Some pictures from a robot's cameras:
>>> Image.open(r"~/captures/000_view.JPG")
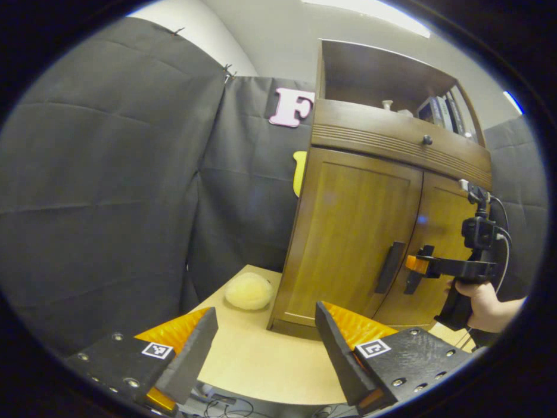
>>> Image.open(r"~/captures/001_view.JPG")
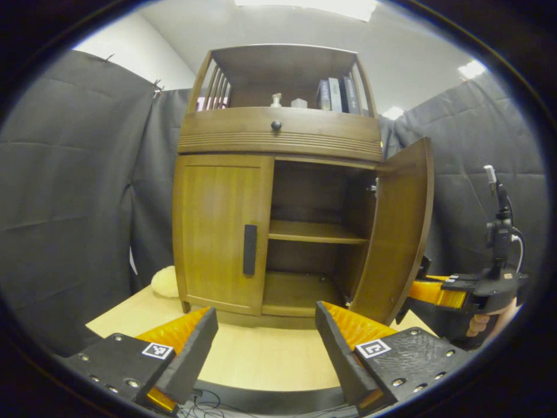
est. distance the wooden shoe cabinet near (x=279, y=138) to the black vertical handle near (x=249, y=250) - 34.7cm
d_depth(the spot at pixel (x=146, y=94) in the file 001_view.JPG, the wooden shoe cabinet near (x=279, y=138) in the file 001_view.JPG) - 46.4cm
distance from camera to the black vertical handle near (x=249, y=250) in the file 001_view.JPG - 48.0cm
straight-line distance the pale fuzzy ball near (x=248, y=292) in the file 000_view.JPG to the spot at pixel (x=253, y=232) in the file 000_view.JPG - 53.2cm
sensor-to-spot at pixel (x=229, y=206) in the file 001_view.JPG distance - 50.3cm
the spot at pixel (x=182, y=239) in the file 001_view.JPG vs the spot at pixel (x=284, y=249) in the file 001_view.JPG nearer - The spot at pixel (x=182, y=239) in the file 001_view.JPG
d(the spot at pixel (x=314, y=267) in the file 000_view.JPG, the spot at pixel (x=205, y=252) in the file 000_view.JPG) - 93.9cm
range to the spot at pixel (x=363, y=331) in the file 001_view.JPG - 9.3cm
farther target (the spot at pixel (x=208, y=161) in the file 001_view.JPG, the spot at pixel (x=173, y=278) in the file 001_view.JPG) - The spot at pixel (x=173, y=278) in the file 001_view.JPG
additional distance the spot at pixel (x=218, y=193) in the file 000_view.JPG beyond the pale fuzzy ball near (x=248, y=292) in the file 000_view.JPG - 49.5cm
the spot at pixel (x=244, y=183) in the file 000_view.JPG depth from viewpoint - 108.2cm
